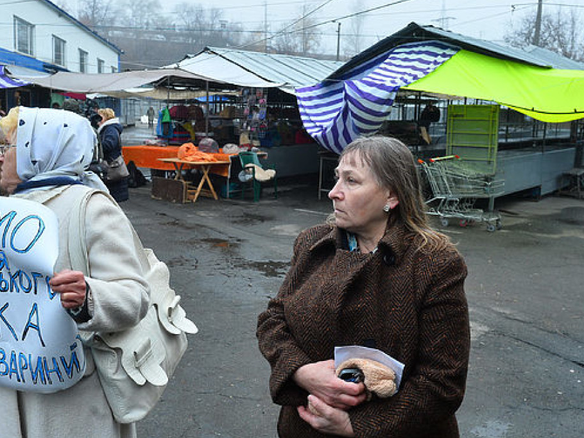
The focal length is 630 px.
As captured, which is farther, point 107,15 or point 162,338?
point 107,15

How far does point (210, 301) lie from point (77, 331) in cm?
446

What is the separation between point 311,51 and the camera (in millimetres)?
53966

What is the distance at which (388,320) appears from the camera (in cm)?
190

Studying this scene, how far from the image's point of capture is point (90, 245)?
2.15 m

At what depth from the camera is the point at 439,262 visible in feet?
6.21

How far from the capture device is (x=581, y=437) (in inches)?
156

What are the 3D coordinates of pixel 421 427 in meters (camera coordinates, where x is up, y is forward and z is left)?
(-0.61, 1.84, -0.38)

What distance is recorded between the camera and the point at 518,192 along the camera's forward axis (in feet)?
46.4

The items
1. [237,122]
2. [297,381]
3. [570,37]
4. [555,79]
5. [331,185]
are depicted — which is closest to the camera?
[297,381]

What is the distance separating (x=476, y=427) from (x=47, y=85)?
1381 centimetres

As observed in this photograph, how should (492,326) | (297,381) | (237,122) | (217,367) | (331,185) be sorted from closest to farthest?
(297,381) → (217,367) → (492,326) → (331,185) → (237,122)

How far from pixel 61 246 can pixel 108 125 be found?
712 cm

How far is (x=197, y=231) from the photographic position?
10.1 meters

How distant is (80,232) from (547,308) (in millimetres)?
5637

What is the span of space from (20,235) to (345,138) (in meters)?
9.00

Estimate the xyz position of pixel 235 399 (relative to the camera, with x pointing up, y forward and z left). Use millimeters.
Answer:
(-1234, 4326, 387)

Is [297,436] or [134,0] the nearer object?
[297,436]

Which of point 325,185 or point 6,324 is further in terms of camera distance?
point 325,185

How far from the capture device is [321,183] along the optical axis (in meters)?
14.3

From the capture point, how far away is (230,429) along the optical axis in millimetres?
3923

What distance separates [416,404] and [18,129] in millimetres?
1601

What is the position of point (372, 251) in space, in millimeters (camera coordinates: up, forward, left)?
(-107, 2060, -265)
